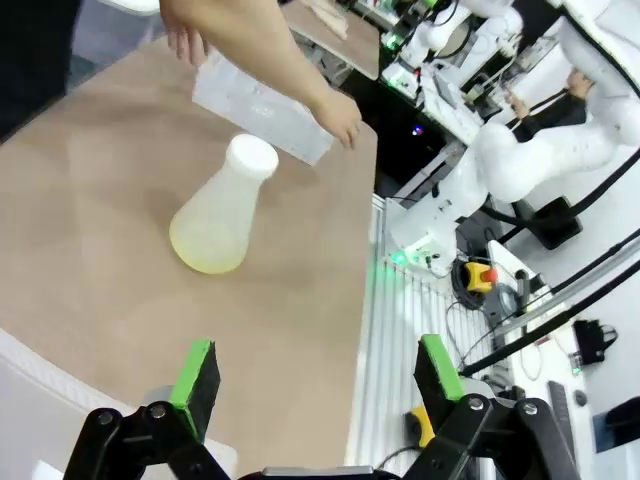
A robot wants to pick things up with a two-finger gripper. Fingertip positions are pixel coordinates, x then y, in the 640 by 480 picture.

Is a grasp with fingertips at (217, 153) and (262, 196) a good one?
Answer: Yes

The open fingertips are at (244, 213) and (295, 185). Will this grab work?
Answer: No

